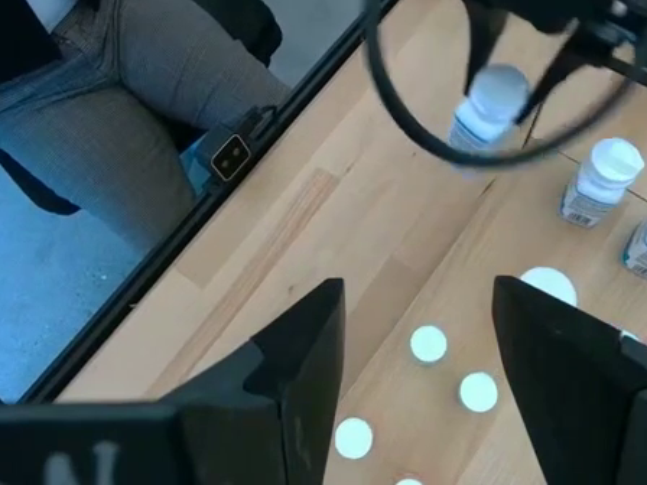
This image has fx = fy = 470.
The white cap at column 546, row 277 — how far ahead of the fingertips along the approach axis?
1. 0.369 m
2. 0.625 m
3. 0.218 m
Answer: 3
If the gripper were to line up with the white cap at column 546, row 277, would it shift left or right?
1. right
2. left
Answer: 1
Project the fingertip-to-white bottle at column 614, row 165 vector onto the approach axis: how long is it?
1. 0.257 m
2. 0.413 m
Answer: 1
In this wrist-cam shot, is the white bottle at column 614, row 165 right of the fingers?
1. Yes
2. No
Answer: 1
